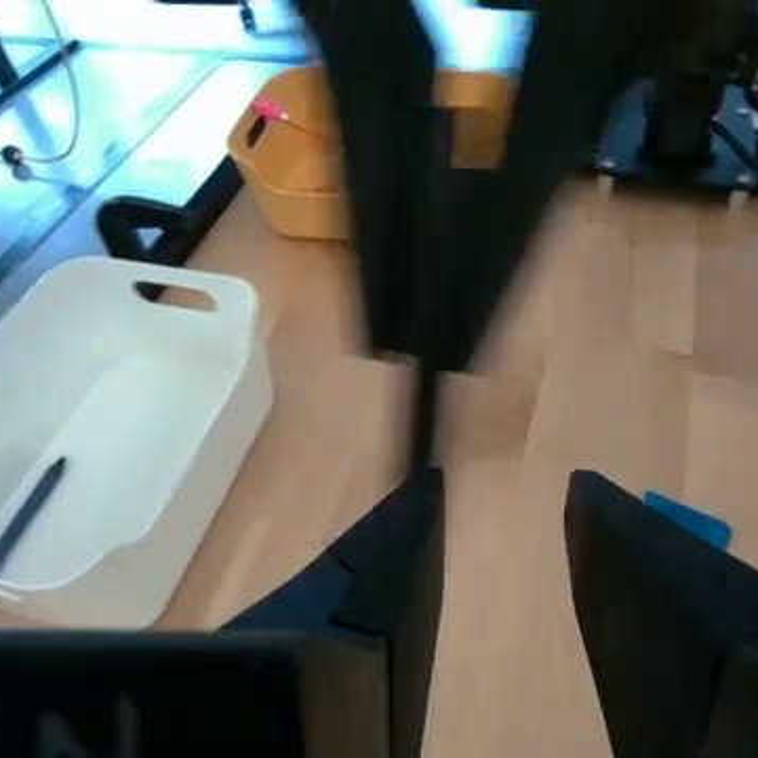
Question: On a centred gripper, which side is a bumper pad against the wider white bin seen at (110,380) least needed, right or left?
a: right
b: left
Answer: a

Question: Suppose a robot must pull the wider white bin seen at (110,380), not push it, so it ends up further off-centre in the image. Which side of the wider white bin seen at (110,380) should the gripper hold, right or left?
a: left
b: right
Answer: a

